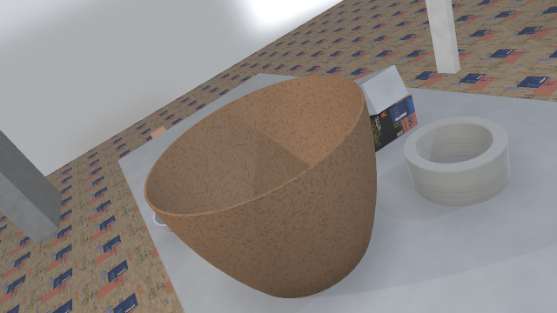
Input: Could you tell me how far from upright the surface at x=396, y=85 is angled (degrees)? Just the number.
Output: 20
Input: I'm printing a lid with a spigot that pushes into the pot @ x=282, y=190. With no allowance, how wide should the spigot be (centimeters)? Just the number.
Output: 22
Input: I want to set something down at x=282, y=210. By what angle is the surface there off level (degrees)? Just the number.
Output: 88
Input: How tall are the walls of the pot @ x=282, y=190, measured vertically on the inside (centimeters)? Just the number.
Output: 15
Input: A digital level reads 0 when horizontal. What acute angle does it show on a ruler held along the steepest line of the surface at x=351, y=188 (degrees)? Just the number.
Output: 84
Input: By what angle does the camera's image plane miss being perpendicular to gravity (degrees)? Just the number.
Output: 61
